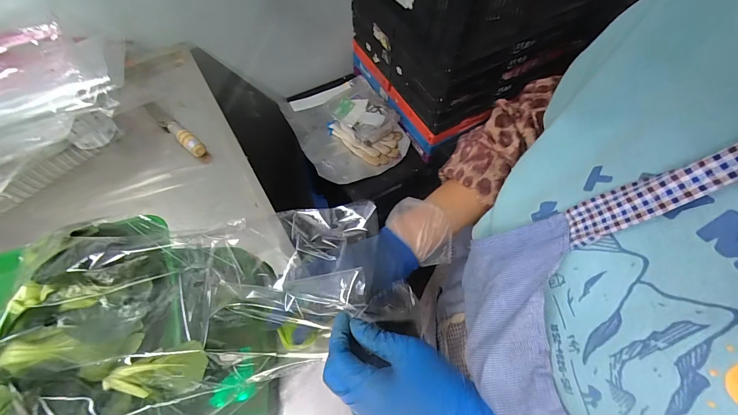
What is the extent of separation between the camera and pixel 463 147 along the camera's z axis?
0.393 m

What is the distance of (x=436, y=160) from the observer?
34.24 inches

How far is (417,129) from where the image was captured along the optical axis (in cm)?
86.7

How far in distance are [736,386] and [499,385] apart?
117mm

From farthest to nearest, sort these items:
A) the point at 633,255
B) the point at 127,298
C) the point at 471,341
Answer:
1. the point at 127,298
2. the point at 471,341
3. the point at 633,255

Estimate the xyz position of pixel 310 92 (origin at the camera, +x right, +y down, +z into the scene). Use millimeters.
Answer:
(-169, -332, 976)

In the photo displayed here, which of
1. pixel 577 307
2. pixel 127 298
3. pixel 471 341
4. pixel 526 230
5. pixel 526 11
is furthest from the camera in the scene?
pixel 526 11

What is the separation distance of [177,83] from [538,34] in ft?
2.375

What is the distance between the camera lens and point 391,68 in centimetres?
84.0

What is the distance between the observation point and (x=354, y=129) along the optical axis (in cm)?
85.9

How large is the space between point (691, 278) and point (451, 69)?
554 millimetres

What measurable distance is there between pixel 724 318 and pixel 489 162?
0.239 m

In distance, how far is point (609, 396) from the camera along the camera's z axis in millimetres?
179

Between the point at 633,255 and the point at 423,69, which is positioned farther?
the point at 423,69

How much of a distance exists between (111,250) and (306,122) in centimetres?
67.2

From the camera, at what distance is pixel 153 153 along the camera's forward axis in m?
0.662

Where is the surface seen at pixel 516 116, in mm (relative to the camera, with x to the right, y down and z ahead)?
(160, -99, 368)

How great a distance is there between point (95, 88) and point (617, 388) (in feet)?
2.220

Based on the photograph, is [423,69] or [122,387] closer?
[122,387]

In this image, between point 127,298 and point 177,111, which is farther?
point 177,111

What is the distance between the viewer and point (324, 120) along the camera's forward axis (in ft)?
3.014

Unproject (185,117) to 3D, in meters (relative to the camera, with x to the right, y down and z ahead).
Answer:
(-0.340, -0.167, 0.626)

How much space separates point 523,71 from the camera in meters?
0.781
